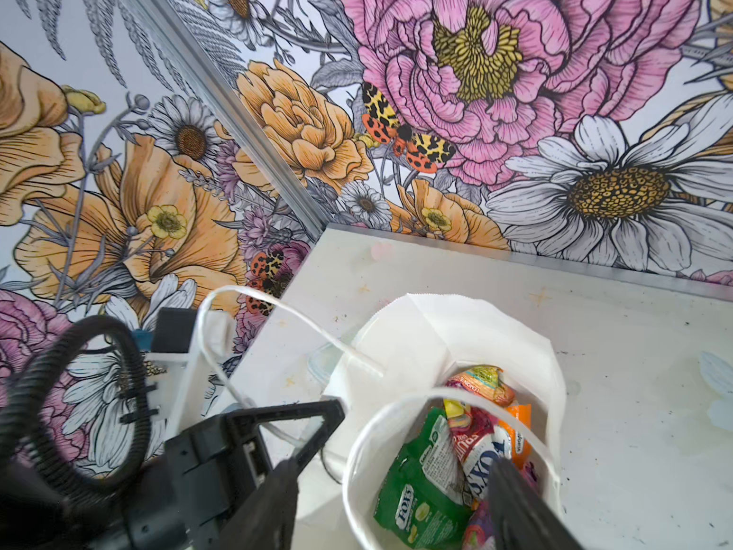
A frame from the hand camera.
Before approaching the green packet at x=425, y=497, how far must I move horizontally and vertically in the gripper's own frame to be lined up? 3.0 cm right, 23.2 cm down
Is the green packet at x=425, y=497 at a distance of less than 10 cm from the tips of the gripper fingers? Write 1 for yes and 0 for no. 0
